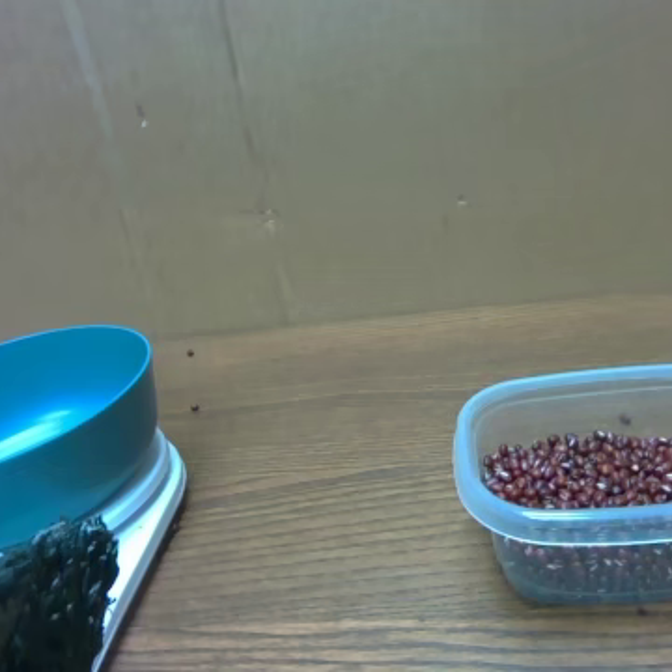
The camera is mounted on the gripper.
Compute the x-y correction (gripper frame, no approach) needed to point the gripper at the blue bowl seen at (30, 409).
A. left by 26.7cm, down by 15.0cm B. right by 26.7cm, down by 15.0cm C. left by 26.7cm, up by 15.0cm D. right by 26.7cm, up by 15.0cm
A.

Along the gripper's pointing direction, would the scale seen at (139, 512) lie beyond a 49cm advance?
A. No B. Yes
A.

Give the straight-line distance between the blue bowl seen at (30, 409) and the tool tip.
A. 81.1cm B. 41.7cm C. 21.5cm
B.

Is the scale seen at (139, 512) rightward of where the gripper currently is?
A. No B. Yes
A.

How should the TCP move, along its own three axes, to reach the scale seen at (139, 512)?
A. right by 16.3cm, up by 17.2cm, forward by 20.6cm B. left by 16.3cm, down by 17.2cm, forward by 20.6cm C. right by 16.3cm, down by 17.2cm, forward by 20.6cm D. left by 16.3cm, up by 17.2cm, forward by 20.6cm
B.

